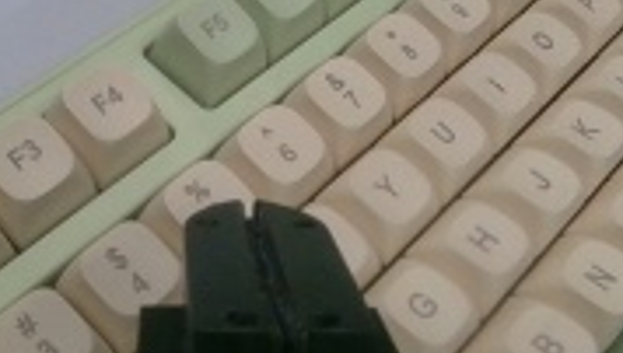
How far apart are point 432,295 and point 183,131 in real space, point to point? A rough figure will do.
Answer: As the crow flies, point 432,295 to point 183,131 is 0.06 metres.
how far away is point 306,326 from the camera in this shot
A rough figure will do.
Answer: From where the picture was taken, point 306,326 is about 0.08 metres away.
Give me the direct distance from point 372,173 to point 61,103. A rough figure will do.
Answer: Between point 372,173 and point 61,103, the distance is 0.06 metres.
